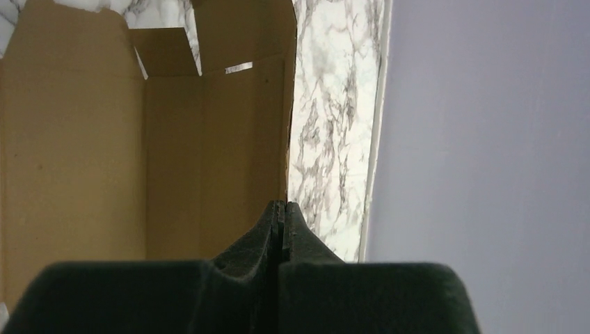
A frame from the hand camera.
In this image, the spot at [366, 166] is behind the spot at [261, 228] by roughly 45.5 cm.
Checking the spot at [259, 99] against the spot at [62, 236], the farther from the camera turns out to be the spot at [62, 236].
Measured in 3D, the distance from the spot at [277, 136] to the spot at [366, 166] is 40.6 cm.
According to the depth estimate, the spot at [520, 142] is 42.6 cm from the camera.
